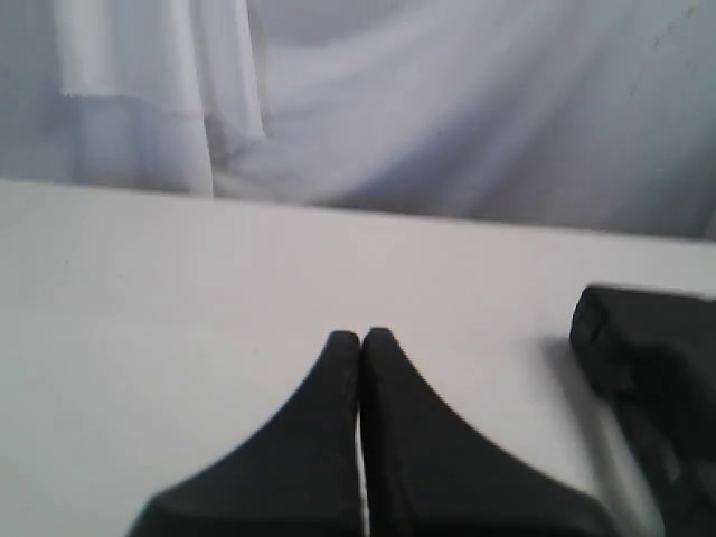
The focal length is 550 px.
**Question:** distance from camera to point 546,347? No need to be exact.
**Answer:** 48 centimetres

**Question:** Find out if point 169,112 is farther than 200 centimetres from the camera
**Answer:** no

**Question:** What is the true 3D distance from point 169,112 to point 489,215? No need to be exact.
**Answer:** 53 centimetres

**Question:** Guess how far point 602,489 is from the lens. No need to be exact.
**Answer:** 35 centimetres

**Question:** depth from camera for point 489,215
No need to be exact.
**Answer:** 92 centimetres

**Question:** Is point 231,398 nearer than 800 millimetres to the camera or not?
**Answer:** yes

